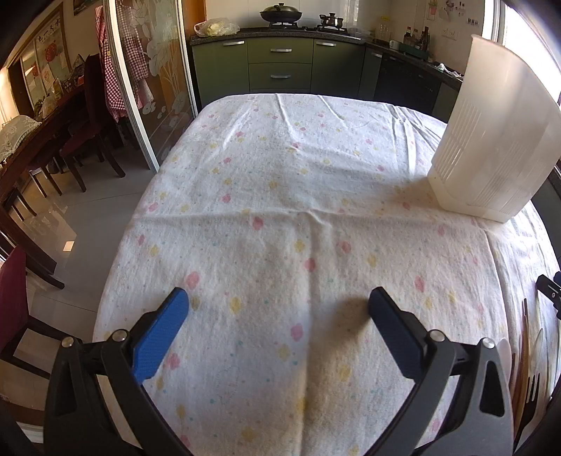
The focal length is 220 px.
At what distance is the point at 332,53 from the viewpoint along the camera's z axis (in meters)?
1.144

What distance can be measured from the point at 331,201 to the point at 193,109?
1670 mm

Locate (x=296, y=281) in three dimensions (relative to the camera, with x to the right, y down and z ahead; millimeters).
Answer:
(11, 29, 119)

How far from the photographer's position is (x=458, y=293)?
10.8 centimetres

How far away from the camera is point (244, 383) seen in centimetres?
8.6

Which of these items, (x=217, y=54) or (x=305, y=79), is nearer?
(x=217, y=54)

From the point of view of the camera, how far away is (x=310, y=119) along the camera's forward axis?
238 mm

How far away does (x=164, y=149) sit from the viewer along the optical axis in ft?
3.290

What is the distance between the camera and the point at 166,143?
1014 mm

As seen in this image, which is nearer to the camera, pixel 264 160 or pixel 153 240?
pixel 153 240

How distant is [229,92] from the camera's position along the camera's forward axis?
1402 millimetres

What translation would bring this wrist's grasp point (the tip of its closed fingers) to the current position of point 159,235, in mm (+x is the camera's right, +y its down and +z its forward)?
(-85, -32, 7)

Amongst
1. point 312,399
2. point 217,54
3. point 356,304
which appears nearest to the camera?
point 312,399

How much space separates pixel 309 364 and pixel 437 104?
107.6 centimetres

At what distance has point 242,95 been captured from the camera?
29.6cm

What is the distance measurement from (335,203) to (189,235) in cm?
10.6

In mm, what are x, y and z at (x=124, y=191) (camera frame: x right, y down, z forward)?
(-1069, -273, 1202)

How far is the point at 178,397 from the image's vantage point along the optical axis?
0.078 metres

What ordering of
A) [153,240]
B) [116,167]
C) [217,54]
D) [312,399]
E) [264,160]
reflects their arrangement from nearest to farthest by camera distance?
[312,399] → [153,240] → [264,160] → [217,54] → [116,167]

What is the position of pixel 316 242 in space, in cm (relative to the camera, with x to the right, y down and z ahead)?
(2.4, 0.8, 13.4)

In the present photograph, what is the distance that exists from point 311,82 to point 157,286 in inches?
68.94

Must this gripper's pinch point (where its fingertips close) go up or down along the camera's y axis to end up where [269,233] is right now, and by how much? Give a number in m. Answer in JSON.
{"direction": "up", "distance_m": 0.033}

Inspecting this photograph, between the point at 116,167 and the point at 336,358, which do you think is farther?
the point at 116,167

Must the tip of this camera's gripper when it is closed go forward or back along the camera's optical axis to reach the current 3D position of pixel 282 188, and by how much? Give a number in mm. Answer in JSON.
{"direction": "forward", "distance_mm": 32}

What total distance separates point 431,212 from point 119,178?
1806 mm

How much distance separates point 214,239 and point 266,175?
7.0 cm

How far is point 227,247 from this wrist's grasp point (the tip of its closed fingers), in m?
0.040
